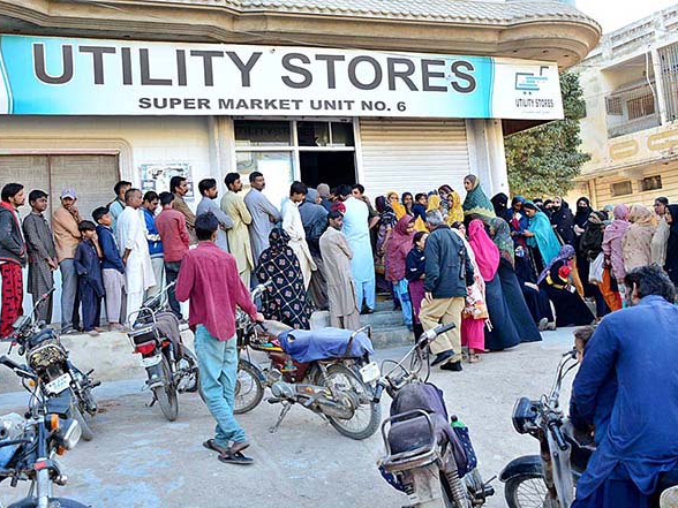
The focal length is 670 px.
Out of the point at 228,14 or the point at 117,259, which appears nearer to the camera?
the point at 117,259

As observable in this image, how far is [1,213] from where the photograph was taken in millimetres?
7216

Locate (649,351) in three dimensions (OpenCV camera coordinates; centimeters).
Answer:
(128, 40, 283)

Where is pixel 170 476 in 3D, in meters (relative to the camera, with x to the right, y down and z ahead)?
(-1.15, 1.51, 4.47)

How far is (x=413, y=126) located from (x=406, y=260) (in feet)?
14.7

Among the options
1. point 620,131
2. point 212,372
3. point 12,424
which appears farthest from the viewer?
point 620,131

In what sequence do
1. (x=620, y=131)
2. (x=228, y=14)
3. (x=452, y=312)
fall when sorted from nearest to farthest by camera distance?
(x=452, y=312), (x=228, y=14), (x=620, y=131)

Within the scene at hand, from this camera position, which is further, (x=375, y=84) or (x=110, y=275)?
(x=375, y=84)

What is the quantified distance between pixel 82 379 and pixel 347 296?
3.74 m

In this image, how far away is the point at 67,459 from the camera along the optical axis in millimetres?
4857

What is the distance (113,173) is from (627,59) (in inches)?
944

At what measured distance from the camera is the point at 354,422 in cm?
526

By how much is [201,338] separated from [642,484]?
3.05 metres

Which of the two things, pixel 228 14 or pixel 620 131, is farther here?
pixel 620 131

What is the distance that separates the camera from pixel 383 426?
11.1 ft

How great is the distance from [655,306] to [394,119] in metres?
9.06

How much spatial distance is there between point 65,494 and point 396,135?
28.5 feet

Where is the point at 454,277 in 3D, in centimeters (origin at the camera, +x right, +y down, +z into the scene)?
(122, 24, 714)

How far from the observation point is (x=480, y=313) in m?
7.59

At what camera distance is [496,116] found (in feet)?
37.0

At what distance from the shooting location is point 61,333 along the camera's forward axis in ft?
24.7

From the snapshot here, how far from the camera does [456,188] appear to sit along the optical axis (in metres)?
12.0

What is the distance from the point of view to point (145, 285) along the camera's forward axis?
8.02 m
